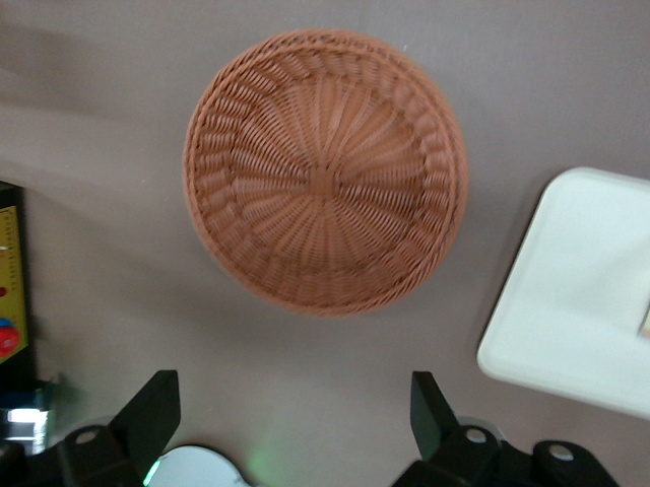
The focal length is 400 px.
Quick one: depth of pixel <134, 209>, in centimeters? 50.7
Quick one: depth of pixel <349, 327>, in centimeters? 51.5
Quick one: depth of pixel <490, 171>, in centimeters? 41.9
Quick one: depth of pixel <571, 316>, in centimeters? 45.9
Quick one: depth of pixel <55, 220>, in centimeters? 53.2
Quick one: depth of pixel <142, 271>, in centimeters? 53.9
